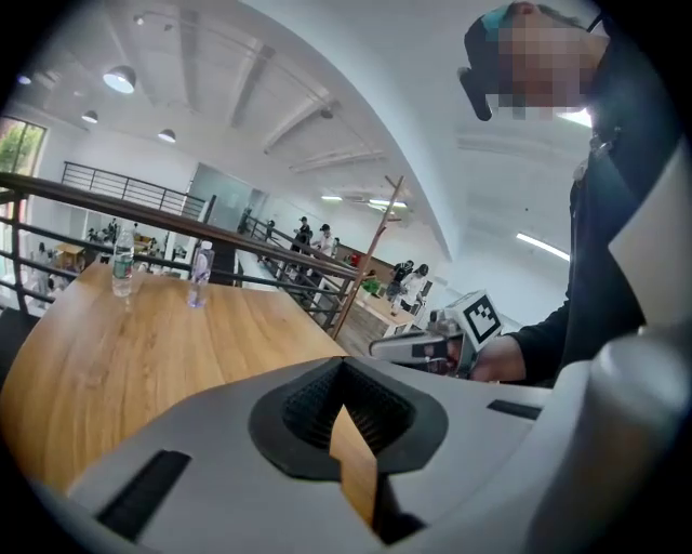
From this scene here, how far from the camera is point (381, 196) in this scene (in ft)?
14.083

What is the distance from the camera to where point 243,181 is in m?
4.268

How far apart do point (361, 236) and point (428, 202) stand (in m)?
3.748

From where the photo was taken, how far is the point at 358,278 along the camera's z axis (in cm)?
93.8

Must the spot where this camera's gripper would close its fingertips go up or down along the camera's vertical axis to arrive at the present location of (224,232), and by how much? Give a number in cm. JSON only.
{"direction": "up", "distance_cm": 28.2}

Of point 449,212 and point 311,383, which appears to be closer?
point 311,383

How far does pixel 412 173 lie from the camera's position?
1345 millimetres

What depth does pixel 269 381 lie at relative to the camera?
7.0 cm

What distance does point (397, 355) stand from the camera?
19.4 centimetres

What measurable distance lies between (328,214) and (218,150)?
13.799 feet

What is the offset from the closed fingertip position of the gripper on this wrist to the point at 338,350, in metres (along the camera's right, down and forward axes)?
(-0.024, 0.244, 0.523)

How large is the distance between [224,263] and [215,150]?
3.344 metres

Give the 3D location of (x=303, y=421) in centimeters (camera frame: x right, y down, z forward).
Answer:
(-2.0, 7.1, 6.4)

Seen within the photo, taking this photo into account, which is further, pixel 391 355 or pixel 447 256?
pixel 447 256

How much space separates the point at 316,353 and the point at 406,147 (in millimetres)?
1636

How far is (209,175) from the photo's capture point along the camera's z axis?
3629 millimetres

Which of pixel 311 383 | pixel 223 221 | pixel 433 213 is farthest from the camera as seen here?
pixel 223 221

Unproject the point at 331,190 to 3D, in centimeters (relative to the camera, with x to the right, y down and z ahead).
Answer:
(-41.6, -311.6, 547.1)

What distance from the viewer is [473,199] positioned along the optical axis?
264.0 cm

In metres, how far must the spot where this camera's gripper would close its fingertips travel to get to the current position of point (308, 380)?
0.044

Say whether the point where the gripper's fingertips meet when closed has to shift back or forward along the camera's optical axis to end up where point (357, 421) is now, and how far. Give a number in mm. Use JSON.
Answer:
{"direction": "back", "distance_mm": 25}

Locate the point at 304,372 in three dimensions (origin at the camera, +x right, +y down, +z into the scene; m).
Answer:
(-0.021, 0.053, 0.081)

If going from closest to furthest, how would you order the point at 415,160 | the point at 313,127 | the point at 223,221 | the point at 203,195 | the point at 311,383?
the point at 311,383
the point at 415,160
the point at 313,127
the point at 203,195
the point at 223,221

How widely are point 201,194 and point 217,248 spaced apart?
1.861 meters

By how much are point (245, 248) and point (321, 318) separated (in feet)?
4.957

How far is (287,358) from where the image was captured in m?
0.463

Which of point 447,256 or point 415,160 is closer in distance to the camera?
point 415,160
